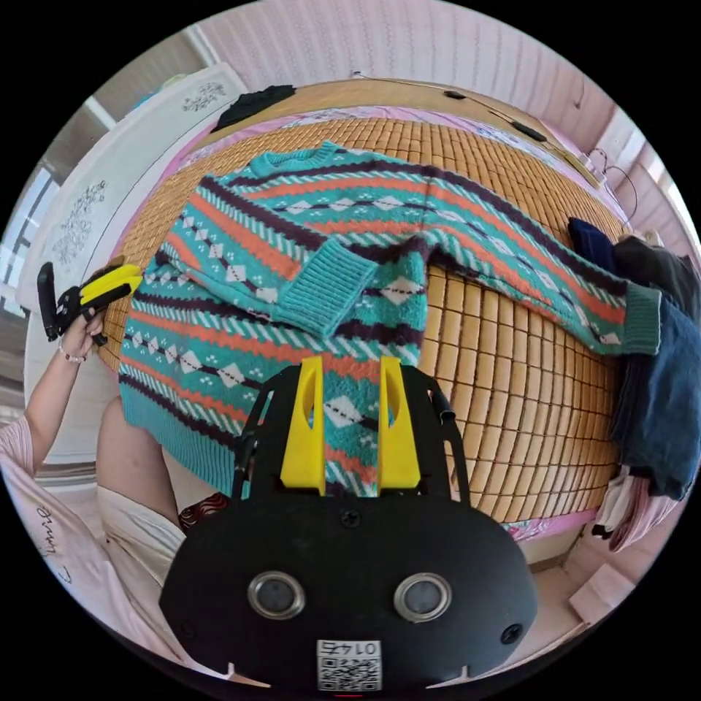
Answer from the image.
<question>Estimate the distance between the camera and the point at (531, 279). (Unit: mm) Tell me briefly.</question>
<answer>Somewhere near 190 millimeters.</answer>
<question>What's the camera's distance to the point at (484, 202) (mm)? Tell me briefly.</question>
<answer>213 millimeters or so.</answer>
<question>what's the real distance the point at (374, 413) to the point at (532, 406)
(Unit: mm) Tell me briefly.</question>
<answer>Looks like 198 millimeters.</answer>
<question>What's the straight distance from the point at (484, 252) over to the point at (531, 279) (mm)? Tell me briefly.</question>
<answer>Around 73 millimeters, point to point.</answer>
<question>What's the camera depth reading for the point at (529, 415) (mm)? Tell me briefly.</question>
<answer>Roughly 188 millimeters.</answer>
